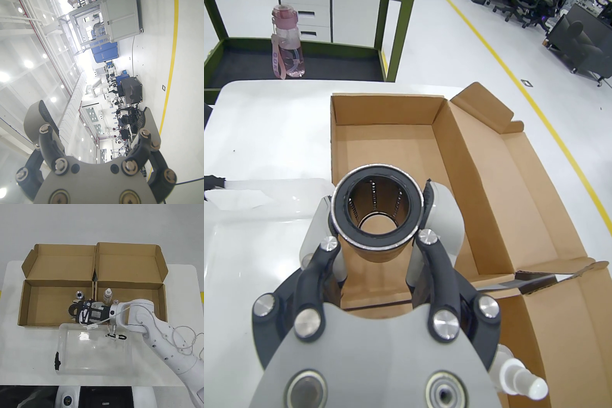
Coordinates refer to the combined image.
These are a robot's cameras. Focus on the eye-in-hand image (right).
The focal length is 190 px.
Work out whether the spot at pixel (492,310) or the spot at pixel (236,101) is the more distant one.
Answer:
the spot at pixel (236,101)
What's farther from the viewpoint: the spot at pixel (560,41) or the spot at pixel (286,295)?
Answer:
the spot at pixel (560,41)
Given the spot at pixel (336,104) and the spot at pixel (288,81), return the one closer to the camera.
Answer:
the spot at pixel (336,104)
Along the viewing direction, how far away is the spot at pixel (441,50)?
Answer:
177.2 cm
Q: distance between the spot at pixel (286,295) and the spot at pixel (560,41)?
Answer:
395.3 cm
